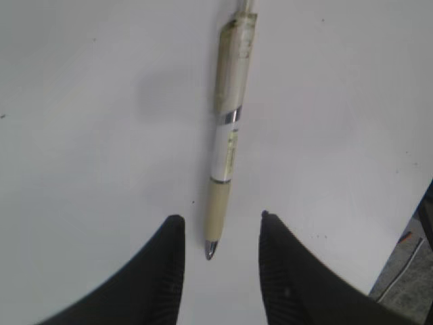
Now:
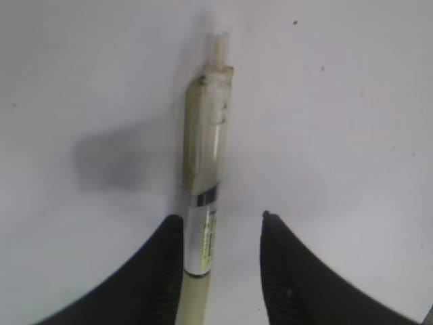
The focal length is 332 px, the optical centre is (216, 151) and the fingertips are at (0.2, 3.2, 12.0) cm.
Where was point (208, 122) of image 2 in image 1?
[236, 56]
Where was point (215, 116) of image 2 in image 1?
[242, 51]
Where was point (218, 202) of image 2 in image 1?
[240, 122]
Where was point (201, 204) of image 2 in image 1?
[227, 121]
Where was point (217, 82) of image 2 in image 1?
[244, 24]
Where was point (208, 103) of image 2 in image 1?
[237, 40]
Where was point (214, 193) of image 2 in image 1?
[237, 114]
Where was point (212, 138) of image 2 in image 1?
[238, 69]
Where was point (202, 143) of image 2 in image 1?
[231, 73]
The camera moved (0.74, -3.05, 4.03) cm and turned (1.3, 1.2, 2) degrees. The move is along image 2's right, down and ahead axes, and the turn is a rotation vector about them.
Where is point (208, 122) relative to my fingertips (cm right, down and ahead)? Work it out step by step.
Match in image 1: (236, 56)
Lens distortion: small
Without the rotation = (236, 56) rotated by (-1.3, -1.2, -2) degrees = (226, 64)
Parallax in y = 64 - 122 = -58 px
Pixels from centre = 64 - 151 = -87 px
Depth = (focal length · move down - pixels from centre · move ahead) / parallax = (332 · (-3.05) - (-87) · 4.03) / (-58) = (-1012.6 - (-350.61)) / (-58) = -661.99 / (-58) = 11.4 cm
Right of the camera = (x - centre x) · depth / focal length = (208 - 216) · 11.4 / 332 = -0.3 cm
Down from the camera = (y - centre y) · depth / focal length = (122 - 151) · 11.4 / 332 = -1.0 cm
Offset = (right, down, depth) - fingertips = (-0.3, -1.0, 11.4) - (0.2, 3.2, 12.0) = (-0.5, -4.2, -0.6) cm
If I closed now, would that point be between the fingertips? no
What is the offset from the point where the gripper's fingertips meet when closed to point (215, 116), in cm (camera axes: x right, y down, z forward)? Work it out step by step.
Match in image 1: (242, 51)
Lens distortion: small
Without the rotation = (242, 51) rotated by (-1.3, -1.2, -2) degrees = (232, 59)
Parallax in y = 59 - 116 = -57 px
Pixels from centre = 59 - 151 = -92 px
Depth = (focal length · move down - pixels from centre · move ahead) / parallax = (332 · (-3.05) - (-92) · 4.03) / (-57) = (-1012.6 - (-370.76)) / (-57) = -641.84 / (-57) = 11.3 cm
Right of the camera = (x - centre x) · depth / focal length = (215 - 216) · 11.3 / 332 = 0.0 cm
Down from the camera = (y - centre y) · depth / focal length = (116 - 151) · 11.3 / 332 = -1.2 cm
Offset = (right, down, depth) - fingertips = (0.0, -1.2, 11.3) - (0.2, 3.2, 12.0) = (-0.2, -4.4, -0.7) cm
If I closed now, would that point be between the fingertips? no
